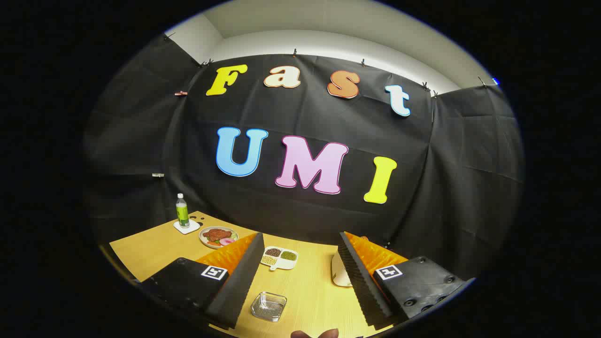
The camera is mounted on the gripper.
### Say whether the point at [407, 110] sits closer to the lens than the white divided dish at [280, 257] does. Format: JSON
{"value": false}

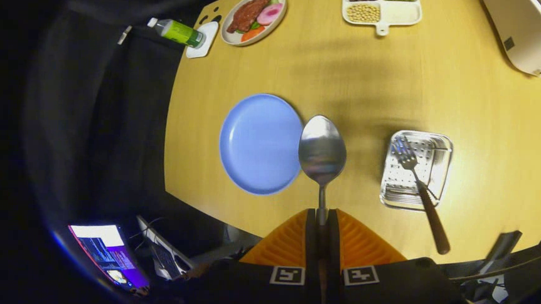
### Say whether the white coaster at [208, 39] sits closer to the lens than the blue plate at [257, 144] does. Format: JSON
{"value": false}

